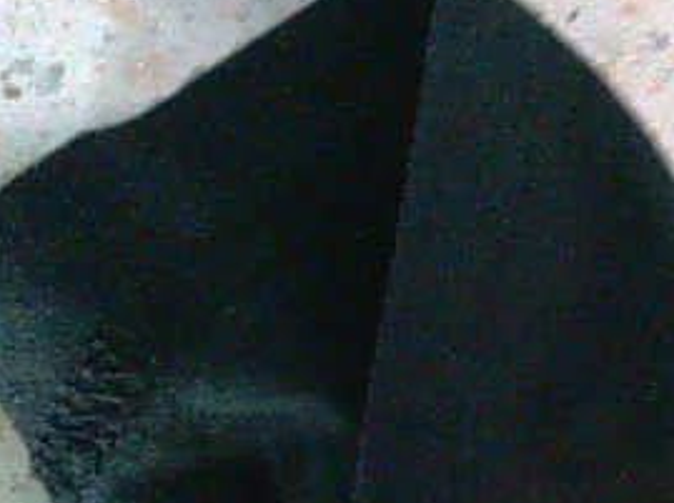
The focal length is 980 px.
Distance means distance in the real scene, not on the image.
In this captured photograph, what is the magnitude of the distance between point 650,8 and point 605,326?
4.9 cm

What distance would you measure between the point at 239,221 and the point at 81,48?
0.082 feet

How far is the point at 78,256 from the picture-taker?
110mm

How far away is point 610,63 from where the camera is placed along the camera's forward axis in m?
0.14

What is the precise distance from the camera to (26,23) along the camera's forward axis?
116mm

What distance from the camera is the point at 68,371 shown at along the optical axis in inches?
4.22

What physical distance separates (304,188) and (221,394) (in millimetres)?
26

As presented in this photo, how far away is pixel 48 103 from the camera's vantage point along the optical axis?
11.7 cm

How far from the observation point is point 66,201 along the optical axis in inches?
4.39

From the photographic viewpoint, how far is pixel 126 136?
4.56 inches

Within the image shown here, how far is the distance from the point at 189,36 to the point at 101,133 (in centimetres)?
1.6

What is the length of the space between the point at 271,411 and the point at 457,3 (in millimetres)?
55

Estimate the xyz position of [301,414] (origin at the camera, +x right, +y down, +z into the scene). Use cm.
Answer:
(-0.4, 1.9, 11.2)

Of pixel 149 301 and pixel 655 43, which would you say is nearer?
pixel 149 301

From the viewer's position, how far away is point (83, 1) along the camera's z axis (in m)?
0.12

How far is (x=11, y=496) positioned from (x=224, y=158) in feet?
0.15

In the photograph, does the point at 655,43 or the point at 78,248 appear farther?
the point at 655,43

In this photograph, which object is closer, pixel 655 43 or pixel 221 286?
pixel 221 286

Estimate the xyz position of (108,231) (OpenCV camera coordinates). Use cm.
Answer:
(-2.4, -0.2, 11.2)

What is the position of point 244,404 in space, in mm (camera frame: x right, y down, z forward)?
(-10, 17, 110)

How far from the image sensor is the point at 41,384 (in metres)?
0.11
